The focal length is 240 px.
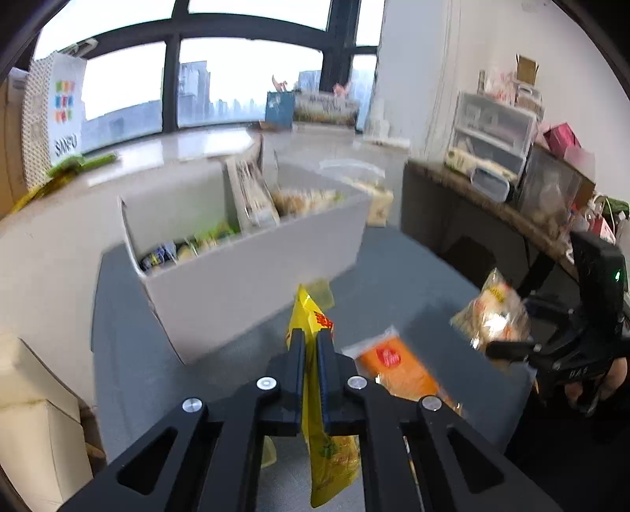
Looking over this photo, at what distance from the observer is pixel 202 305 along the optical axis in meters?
0.191

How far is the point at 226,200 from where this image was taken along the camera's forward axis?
14.68 inches

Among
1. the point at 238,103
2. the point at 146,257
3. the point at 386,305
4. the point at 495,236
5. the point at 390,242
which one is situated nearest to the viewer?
the point at 146,257

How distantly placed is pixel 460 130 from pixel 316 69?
0.701 m

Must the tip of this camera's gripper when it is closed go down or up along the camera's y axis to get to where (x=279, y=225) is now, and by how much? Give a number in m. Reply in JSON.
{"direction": "up", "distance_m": 0.076}

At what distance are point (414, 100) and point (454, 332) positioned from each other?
2.604 feet

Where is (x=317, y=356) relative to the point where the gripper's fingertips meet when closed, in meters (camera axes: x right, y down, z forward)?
(0.003, 0.003, -0.026)

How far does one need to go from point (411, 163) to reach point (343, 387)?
2.553 ft

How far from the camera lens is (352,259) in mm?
360

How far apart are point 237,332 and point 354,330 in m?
0.135

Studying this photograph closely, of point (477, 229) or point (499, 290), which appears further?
point (477, 229)

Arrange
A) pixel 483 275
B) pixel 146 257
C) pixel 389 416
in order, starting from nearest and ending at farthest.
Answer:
pixel 389 416, pixel 146 257, pixel 483 275

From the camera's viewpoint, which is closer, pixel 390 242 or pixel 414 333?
pixel 414 333

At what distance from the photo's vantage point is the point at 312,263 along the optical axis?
284 mm

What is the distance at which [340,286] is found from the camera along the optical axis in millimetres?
336

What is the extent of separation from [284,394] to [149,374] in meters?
0.206

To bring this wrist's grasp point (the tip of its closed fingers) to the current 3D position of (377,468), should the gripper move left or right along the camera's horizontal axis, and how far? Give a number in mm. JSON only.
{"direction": "right", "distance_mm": 16}

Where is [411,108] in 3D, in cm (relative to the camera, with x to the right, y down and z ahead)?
(35.7, -58.4, 66.2)

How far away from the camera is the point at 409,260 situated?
41.2cm

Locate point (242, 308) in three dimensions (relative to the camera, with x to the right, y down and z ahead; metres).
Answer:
(-0.068, 0.035, 0.232)

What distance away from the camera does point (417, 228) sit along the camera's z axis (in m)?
0.994

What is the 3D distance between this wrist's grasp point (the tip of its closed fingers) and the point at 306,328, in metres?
0.005

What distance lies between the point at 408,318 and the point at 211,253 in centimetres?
25.5

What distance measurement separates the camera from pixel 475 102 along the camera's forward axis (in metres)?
0.595

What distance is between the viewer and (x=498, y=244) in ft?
3.306

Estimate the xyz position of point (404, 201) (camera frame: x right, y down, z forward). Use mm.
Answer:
(343, -260, 815)
